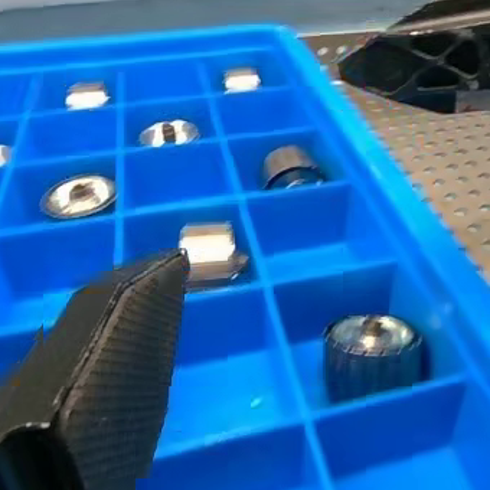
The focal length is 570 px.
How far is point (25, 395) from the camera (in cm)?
6.3
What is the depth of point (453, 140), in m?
0.447
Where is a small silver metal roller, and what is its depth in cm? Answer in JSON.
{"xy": [372, 352], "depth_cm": 18.8}
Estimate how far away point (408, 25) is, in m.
0.135
